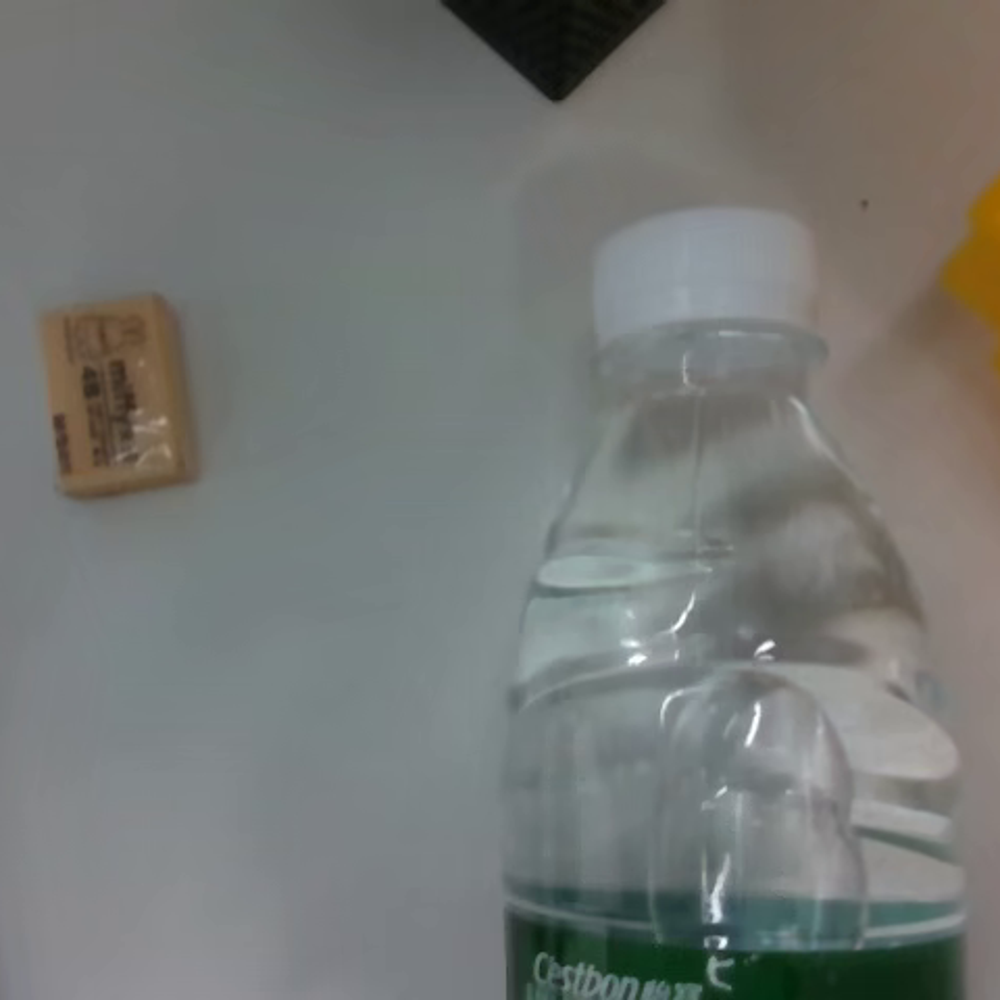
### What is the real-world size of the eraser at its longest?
0.033 m

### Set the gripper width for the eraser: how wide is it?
0.023 m

